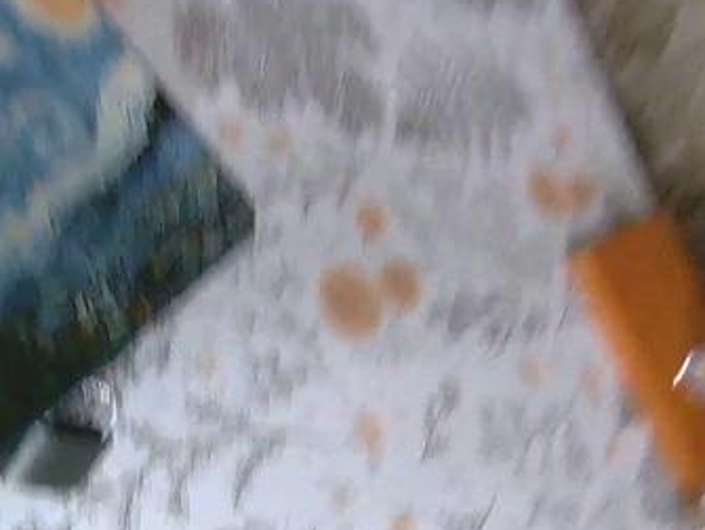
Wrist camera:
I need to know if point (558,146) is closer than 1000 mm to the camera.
Yes
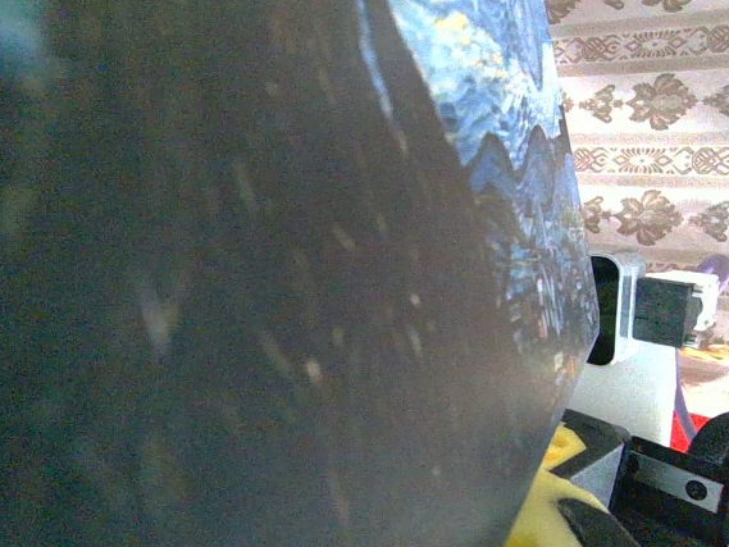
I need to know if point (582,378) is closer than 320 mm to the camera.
Yes
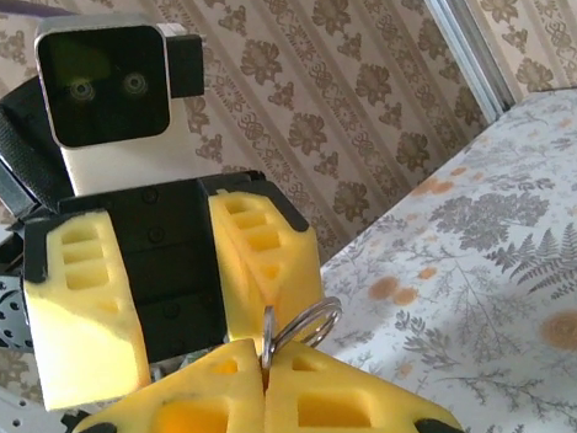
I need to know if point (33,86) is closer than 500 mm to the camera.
Yes
